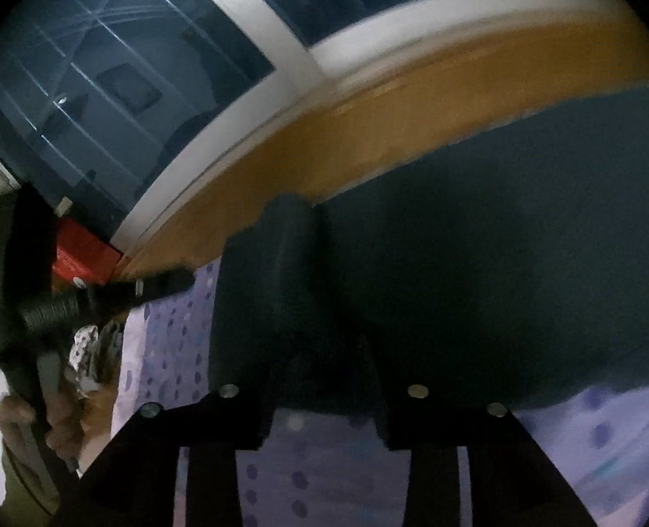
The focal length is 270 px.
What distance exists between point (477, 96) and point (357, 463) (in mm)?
270

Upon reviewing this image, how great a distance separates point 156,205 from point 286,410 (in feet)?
1.417

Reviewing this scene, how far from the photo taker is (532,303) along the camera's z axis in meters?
0.091

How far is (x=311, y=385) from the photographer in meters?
0.128

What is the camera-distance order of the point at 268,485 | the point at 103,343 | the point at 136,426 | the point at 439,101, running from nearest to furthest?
the point at 136,426 → the point at 268,485 → the point at 439,101 → the point at 103,343

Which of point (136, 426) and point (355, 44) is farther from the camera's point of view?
point (355, 44)

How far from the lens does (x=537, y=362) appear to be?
0.261 ft

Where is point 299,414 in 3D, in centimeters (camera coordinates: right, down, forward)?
(-1.4, 8.3, 13.0)

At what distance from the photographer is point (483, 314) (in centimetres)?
10.3

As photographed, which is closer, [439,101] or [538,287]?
[538,287]

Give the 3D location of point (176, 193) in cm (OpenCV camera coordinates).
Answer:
(-24.6, -11.9, 38.8)

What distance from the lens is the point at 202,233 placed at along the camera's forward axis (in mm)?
283

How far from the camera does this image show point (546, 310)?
86 millimetres

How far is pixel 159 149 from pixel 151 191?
8.6cm

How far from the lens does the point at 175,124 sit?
317 mm

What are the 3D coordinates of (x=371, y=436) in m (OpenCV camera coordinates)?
(0.022, 0.081, 0.107)

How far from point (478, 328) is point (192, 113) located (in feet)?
1.335

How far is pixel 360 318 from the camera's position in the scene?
0.137 m

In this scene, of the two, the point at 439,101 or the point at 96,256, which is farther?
the point at 96,256

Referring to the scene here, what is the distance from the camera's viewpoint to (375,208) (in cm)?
16.7

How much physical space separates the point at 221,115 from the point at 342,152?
21.0 cm

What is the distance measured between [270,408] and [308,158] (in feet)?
0.668

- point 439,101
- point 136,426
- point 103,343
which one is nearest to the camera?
point 136,426
